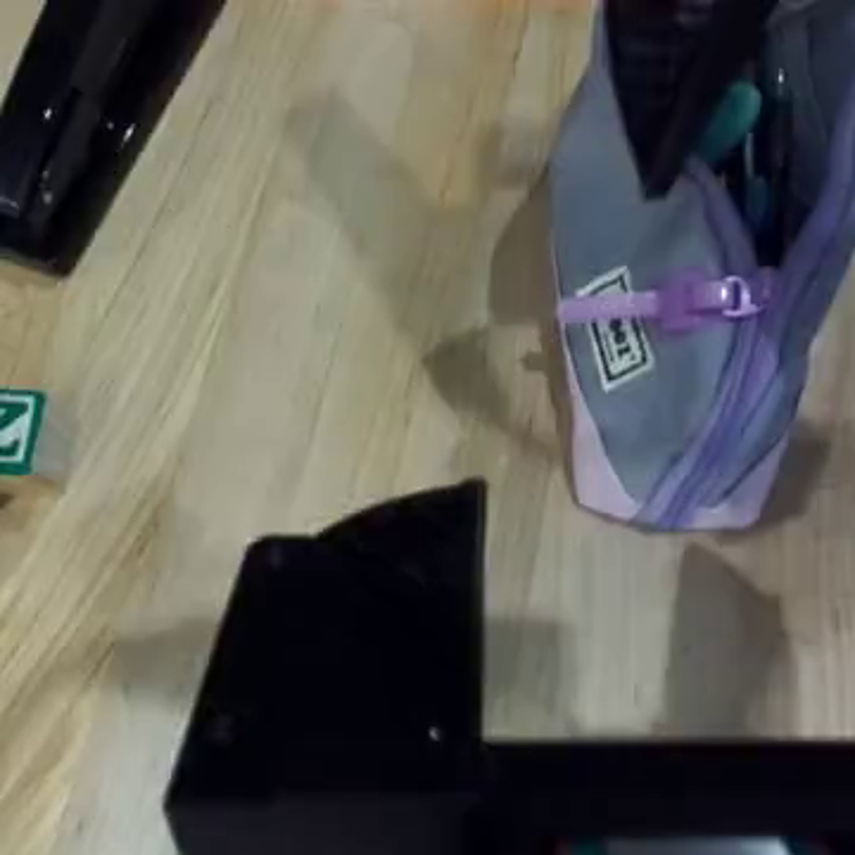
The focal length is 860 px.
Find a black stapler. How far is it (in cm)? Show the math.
Pixel: (110, 48)
Edge pixels: (16, 76), (142, 147)
Apparent span = √((142 - 16)² + (147 - 76)²) = 145 px
Physical span ≈ 5.4 cm
Depth = focal length × physical span / apparent span = 860 × 5.4 / 145 = 32.0 cm
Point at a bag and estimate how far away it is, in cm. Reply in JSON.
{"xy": [692, 324], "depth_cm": 27.0}
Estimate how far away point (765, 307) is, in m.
0.259
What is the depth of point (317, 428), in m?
0.327
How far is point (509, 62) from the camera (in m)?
0.388
